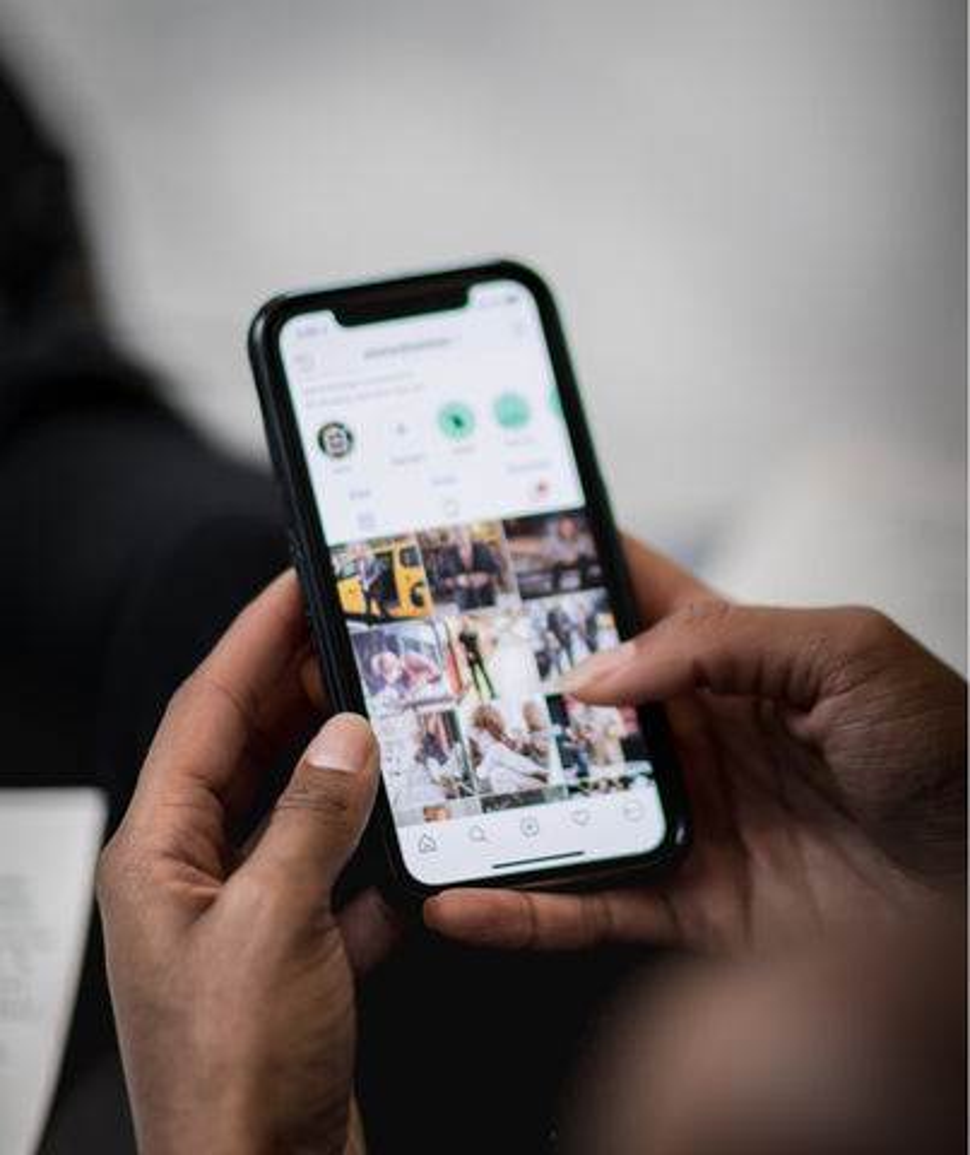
Sanity check: how long is the black smartphone at (463, 576) really? Roughly is fine.
=> 15 cm.
will need to grip the black smartphone at (463, 576), how wide is it
Roughly is fine.
=> 7 cm.
What depth would a depth sensor at the camera report for the black smartphone at (463, 576)? Roughly is fine.
=> 35 cm.
